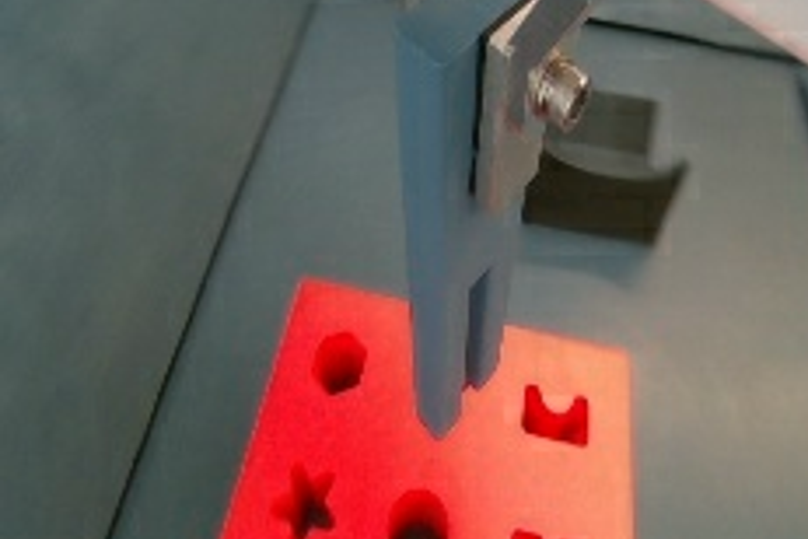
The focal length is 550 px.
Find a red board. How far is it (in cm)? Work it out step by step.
Position in the image: (522, 519)
Opposite edges: (236, 493), (631, 493)
Size in the image = 631 - 236 = 395 px
Actual size ≈ 23.3 cm
Depth = focal length * actual size / size in the image = 550 * 23.3 / 395 = 32.4 cm
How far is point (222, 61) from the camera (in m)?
0.49
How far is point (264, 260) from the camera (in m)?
0.45
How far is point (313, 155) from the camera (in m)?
0.51
